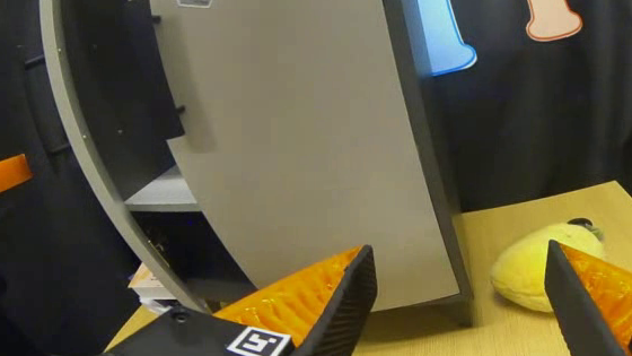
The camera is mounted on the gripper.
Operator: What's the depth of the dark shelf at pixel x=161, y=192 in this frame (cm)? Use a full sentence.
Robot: The estimated depth of the dark shelf at pixel x=161, y=192 from the camera is 58.0 cm.
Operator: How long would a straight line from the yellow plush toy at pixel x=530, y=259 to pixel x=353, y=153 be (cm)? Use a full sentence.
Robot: distance from the yellow plush toy at pixel x=530, y=259 to pixel x=353, y=153 is roughly 36.2 cm
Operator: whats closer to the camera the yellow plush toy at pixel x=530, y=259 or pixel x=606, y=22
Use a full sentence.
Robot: Out of the yellow plush toy at pixel x=530, y=259 and pixel x=606, y=22, closest to the camera is the yellow plush toy at pixel x=530, y=259.
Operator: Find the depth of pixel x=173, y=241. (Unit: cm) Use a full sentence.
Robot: The picture puts pixel x=173, y=241 at a depth of 66.1 cm.
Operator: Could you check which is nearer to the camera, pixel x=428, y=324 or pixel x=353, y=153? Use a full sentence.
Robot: Checking pixel x=428, y=324 against pixel x=353, y=153, the one with less depth is pixel x=353, y=153.
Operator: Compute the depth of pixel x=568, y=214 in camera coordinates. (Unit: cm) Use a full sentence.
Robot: The distance between the camera and pixel x=568, y=214 comes out to 68.9 cm.
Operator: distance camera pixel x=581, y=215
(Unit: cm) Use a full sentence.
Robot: In camera coordinates, pixel x=581, y=215 has a depth of 66.0 cm.
